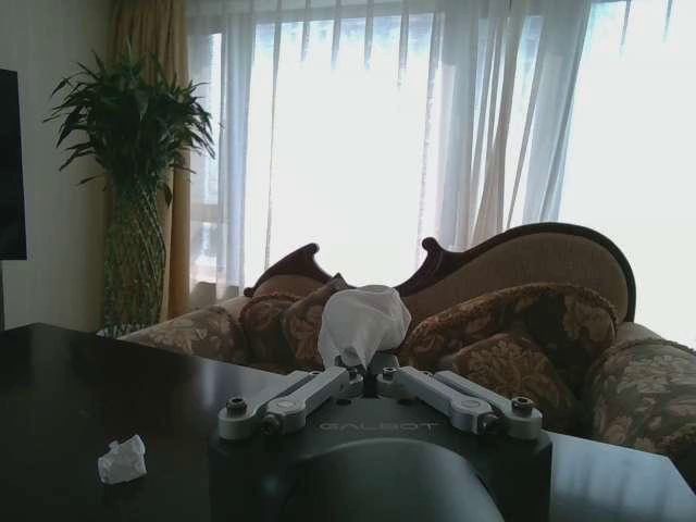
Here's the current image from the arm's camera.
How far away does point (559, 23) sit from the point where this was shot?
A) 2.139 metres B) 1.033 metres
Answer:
A
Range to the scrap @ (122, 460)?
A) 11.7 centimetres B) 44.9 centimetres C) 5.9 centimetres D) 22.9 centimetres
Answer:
B
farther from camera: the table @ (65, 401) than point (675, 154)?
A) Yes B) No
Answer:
B
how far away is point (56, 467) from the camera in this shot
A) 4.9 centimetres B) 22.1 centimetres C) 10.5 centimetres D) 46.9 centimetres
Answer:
D
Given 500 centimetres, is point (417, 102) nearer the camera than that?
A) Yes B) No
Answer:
A
